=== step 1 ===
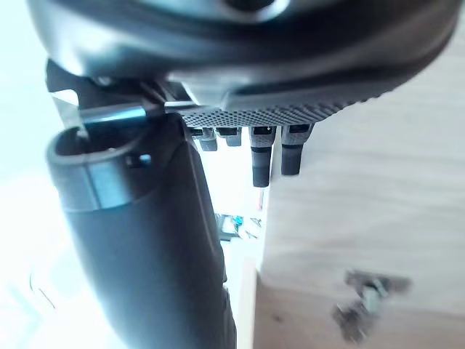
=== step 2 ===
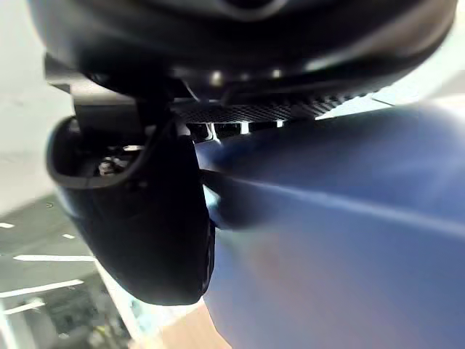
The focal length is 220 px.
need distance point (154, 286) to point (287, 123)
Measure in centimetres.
My estimate is 7.8 cm.
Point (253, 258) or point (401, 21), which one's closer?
Point (401, 21) is in front.
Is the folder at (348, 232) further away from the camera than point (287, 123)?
no
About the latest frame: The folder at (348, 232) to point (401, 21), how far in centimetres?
The distance is about 4.5 cm.
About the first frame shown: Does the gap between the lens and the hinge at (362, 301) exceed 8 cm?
yes
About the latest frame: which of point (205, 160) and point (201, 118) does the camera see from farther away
point (205, 160)
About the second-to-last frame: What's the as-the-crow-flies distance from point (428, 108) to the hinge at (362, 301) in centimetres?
They're about 15.6 cm apart.
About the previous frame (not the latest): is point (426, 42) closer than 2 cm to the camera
no
